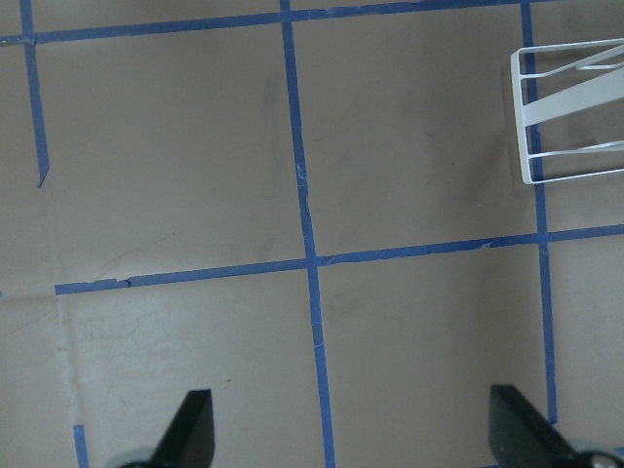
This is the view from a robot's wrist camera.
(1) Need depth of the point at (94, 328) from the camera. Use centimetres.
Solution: about 44.3 cm
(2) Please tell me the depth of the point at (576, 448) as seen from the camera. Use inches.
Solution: about 18.8 in
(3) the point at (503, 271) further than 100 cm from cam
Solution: no
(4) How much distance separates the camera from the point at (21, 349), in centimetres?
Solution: about 44.1 cm
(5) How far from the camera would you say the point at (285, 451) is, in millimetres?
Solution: about 461 mm
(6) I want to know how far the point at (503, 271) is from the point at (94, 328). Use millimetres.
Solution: about 412 mm
